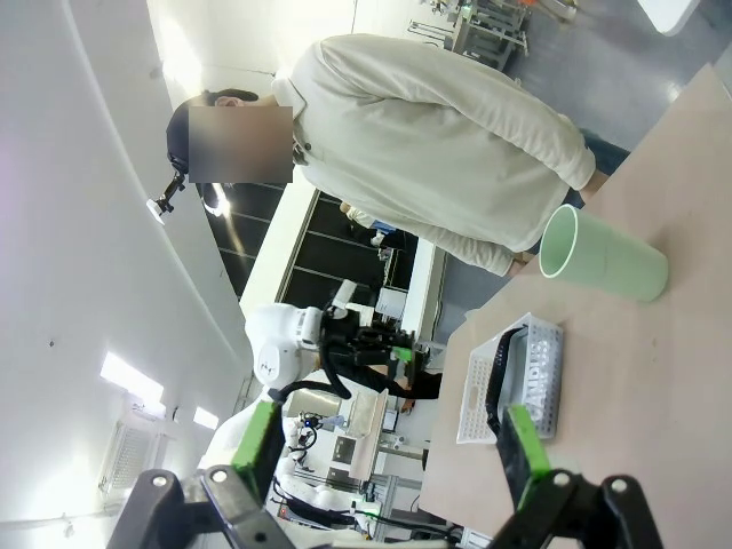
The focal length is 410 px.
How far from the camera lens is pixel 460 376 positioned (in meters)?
1.158

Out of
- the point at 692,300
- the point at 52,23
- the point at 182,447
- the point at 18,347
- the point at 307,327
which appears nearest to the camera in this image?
the point at 692,300

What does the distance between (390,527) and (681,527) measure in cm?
252.6

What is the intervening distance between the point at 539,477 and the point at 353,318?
2.332 feet

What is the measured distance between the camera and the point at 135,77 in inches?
70.63

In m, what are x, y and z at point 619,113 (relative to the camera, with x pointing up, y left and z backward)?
(0.867, -1.298, -1.729)

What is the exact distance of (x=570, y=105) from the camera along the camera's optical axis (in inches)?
91.77

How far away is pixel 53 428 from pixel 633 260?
244.6cm

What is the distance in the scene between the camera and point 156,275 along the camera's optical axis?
8.500 ft

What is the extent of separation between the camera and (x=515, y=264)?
1018 mm

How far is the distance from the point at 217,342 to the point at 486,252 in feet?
11.824

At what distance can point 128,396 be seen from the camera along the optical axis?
2.437 m

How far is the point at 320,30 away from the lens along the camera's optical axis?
351.3 cm

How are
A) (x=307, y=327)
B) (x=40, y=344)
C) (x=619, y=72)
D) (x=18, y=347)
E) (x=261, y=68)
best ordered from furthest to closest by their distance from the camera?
(x=261, y=68)
(x=619, y=72)
(x=40, y=344)
(x=18, y=347)
(x=307, y=327)

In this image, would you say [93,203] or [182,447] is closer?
[93,203]

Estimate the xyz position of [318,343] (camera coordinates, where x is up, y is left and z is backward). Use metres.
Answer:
(-0.116, 0.091, -0.778)

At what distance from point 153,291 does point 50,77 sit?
166.4cm

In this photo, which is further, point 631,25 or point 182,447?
point 182,447

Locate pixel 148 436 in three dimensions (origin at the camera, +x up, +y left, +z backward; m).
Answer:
(-1.195, 1.698, -2.761)

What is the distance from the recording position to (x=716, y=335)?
0.313 metres

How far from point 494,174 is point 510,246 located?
20.2 centimetres

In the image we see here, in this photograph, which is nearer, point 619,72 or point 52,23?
point 52,23

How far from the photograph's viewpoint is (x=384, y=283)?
5862mm
